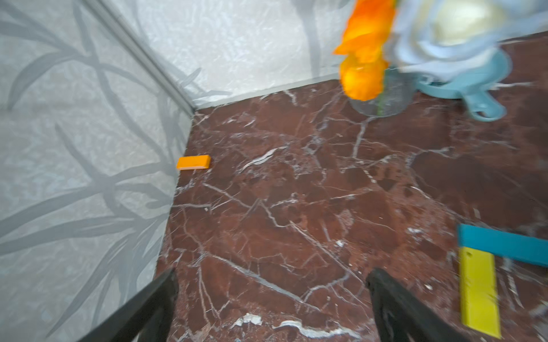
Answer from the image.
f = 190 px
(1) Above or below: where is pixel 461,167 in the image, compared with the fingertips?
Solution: Above.
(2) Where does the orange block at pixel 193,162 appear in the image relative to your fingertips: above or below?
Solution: Above.
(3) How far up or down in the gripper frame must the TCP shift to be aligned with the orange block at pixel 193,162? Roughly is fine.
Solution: 11 cm down.
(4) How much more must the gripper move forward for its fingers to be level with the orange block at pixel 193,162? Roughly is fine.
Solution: 37 cm.
